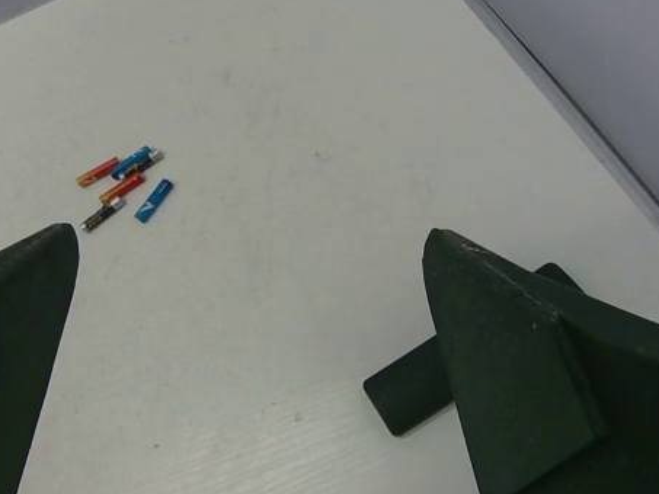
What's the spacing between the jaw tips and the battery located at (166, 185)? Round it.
Estimated at 0.36 m.

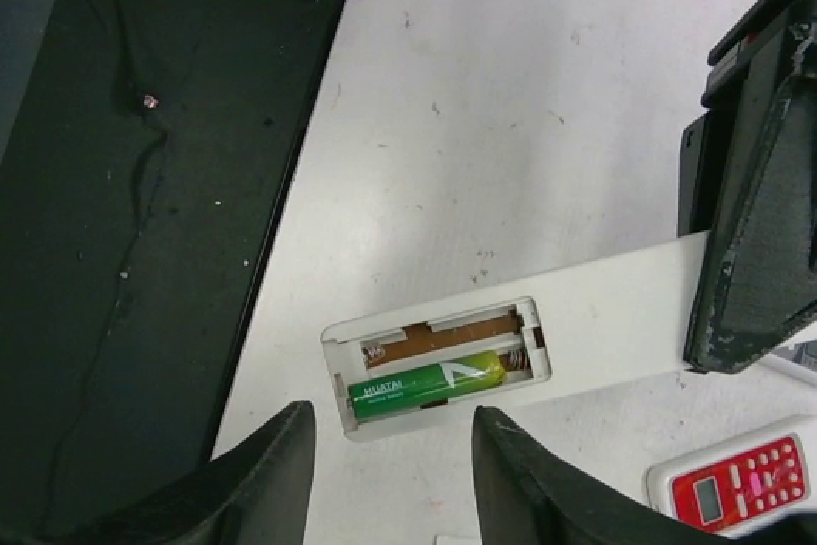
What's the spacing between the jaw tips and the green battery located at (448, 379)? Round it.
Estimated at 0.03 m.

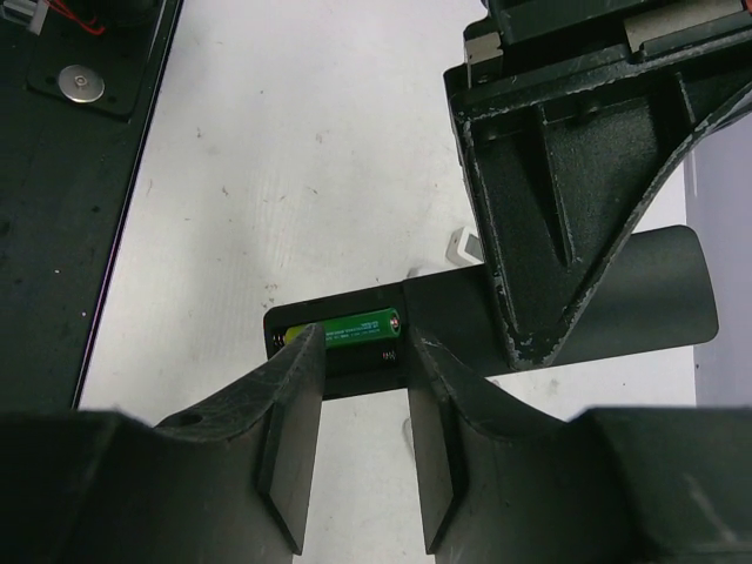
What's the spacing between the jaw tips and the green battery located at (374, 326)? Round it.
Estimated at 0.01 m.

